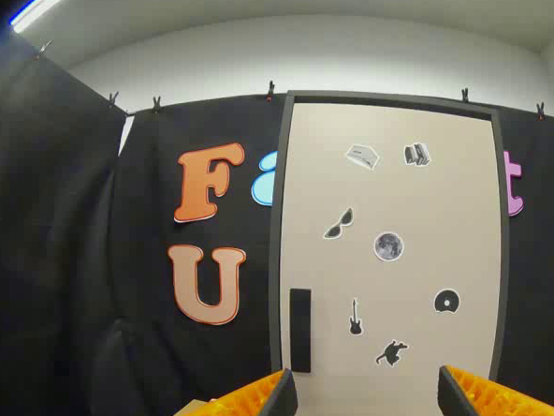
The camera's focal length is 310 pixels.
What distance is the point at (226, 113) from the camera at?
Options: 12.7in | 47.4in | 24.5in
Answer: 47.4in
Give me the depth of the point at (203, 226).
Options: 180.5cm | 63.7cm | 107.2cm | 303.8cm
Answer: 107.2cm
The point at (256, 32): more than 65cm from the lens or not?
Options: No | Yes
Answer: Yes
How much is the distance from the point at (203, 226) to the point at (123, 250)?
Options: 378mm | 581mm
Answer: 378mm
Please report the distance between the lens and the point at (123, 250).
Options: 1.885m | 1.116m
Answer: 1.116m
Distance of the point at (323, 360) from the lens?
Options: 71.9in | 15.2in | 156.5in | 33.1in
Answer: 15.2in
